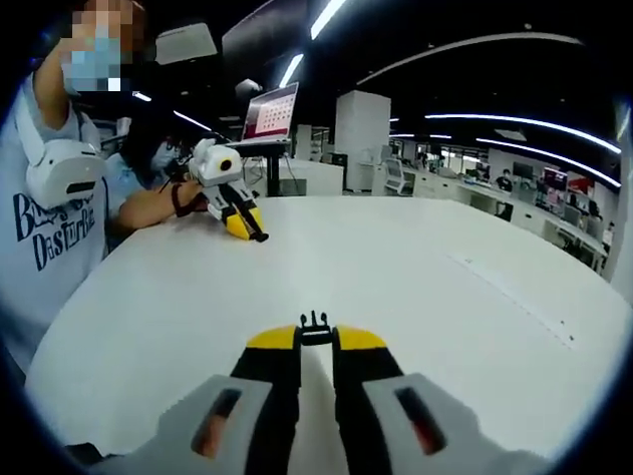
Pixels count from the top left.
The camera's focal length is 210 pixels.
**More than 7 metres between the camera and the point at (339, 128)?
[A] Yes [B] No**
B

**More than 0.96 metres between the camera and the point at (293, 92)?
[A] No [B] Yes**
A

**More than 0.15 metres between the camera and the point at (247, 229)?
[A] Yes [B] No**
A

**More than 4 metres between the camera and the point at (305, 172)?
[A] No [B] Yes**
A

